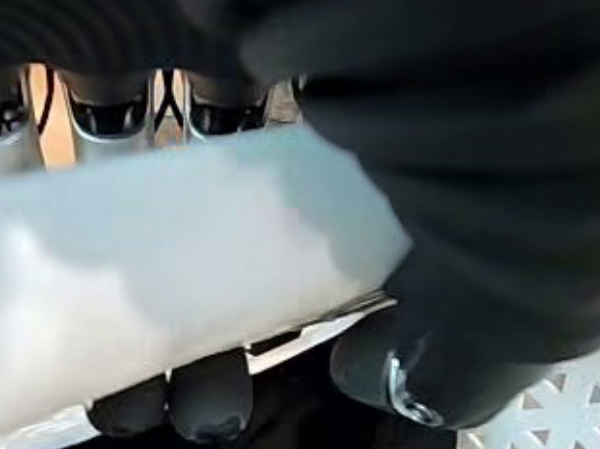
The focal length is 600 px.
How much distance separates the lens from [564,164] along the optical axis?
61 millimetres

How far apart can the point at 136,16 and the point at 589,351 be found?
0.068 meters

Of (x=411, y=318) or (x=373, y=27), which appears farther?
(x=411, y=318)

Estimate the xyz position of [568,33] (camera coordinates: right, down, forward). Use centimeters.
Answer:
(2.0, -1.4, 5.4)

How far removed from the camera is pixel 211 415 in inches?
3.97

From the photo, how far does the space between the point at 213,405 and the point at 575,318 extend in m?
0.056

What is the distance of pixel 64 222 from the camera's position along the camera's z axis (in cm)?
7.1

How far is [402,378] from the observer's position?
98 mm

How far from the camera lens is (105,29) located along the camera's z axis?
0.072 meters

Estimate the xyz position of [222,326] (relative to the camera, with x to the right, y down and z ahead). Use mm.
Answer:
(-11, 15, 86)

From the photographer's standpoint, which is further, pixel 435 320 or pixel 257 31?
pixel 435 320

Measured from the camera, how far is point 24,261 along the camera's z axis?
6.7 centimetres

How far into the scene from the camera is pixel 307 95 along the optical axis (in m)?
0.072

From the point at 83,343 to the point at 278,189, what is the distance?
3.4 cm

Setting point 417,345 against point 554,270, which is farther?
point 417,345

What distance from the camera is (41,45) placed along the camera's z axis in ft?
0.242

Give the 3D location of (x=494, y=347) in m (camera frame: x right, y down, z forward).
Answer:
(0.025, 0.017, 0.084)

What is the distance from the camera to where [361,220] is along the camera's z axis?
0.094m

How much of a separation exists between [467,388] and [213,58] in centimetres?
5.9
